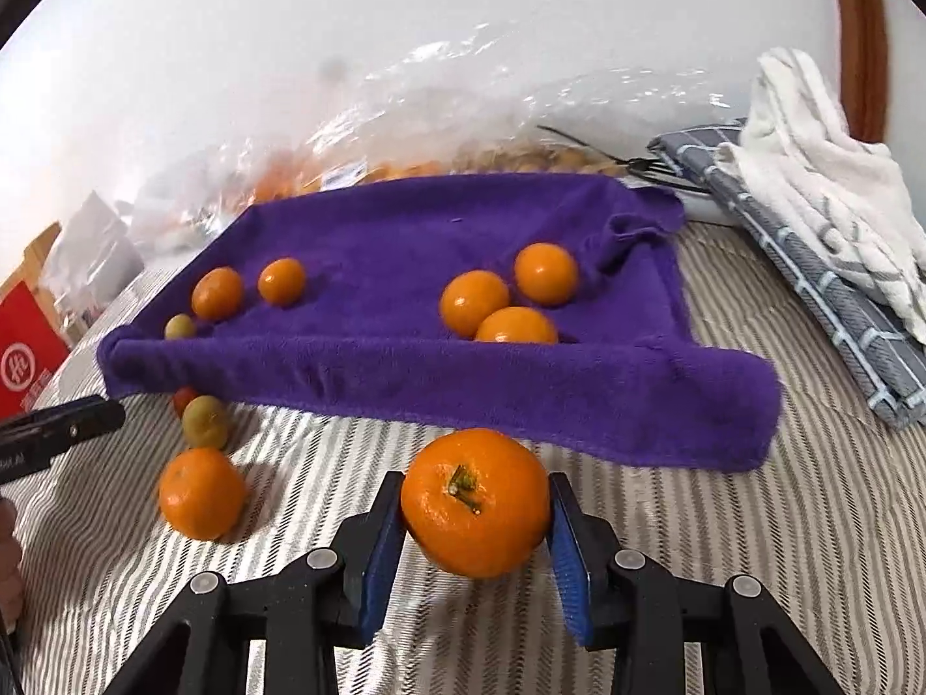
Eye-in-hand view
Estimate the true distance between the purple towel at x=625, y=388 and the orange at x=473, y=497. Round it.
7 centimetres.
Which is closer: the orange at x=473, y=497, the purple towel?
The orange.
The orange at x=473, y=497: how wide? Round it.
4 centimetres.
distance camera the green fruit at x=205, y=420
Round it.
16 centimetres.
